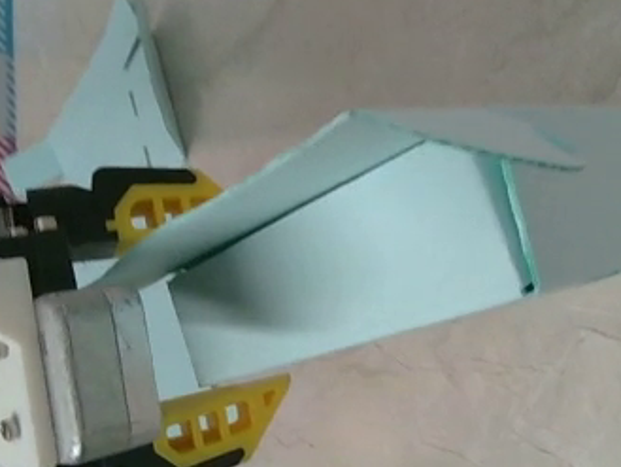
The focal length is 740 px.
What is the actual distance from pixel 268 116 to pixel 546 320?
20.0 centimetres

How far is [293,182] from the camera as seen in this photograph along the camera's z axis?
174 millimetres

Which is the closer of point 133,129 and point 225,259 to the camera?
point 225,259

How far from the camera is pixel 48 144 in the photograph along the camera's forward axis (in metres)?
0.663

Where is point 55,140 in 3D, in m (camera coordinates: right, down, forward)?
(-0.214, -0.078, 0.653)

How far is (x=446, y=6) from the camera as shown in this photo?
11.74 inches

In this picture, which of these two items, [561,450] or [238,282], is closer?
[238,282]

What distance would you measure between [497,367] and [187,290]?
4.77 inches

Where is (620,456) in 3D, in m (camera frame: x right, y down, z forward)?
(0.105, 0.076, 0.240)

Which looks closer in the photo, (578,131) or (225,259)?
(578,131)

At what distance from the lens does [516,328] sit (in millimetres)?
274

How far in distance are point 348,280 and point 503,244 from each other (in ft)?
0.168

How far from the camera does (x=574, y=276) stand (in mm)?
156

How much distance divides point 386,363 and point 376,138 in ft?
0.661

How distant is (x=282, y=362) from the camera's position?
0.224m

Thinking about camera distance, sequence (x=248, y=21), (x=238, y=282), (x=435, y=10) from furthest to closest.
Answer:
(x=248, y=21) > (x=435, y=10) > (x=238, y=282)

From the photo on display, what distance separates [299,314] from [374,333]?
0.031 m

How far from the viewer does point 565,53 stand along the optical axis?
0.254 metres

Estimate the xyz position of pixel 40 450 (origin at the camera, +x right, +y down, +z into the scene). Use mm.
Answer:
(-65, 53, 187)

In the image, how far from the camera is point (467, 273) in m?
0.159

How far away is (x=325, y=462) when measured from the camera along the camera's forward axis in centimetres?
37.3

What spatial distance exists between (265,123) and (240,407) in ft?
0.588

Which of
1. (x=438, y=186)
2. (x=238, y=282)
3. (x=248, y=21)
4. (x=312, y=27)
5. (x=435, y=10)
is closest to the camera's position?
(x=438, y=186)
